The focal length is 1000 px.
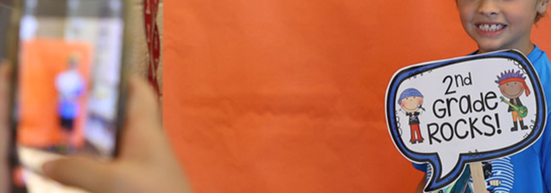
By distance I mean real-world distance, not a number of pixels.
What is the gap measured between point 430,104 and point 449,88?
0.03 m

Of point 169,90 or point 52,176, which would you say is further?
point 169,90

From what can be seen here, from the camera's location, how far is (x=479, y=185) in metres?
1.23

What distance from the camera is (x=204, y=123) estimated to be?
4.65ft

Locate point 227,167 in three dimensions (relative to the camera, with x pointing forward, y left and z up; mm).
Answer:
(1431, 69, -100)

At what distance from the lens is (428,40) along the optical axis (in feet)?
4.69

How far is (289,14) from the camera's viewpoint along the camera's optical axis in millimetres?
1395

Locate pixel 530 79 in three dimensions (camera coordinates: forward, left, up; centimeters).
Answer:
(123, -31, 2)

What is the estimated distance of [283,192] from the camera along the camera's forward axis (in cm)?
144

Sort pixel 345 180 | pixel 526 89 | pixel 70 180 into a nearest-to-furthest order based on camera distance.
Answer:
pixel 70 180 → pixel 526 89 → pixel 345 180

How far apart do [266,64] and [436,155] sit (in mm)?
290

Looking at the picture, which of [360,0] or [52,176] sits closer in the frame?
[52,176]

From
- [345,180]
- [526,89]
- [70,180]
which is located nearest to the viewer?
[70,180]

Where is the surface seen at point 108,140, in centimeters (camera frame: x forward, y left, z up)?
(46, 8, -2)

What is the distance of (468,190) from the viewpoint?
1.26 metres

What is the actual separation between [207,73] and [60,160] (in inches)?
37.7

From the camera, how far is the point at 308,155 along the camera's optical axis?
1.44m

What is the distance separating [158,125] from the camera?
466 millimetres

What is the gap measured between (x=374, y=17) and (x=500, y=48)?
0.20 m

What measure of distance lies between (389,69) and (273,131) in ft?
0.61

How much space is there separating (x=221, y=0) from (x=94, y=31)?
89cm

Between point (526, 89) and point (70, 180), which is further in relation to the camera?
point (526, 89)

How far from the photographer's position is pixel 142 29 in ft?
5.30
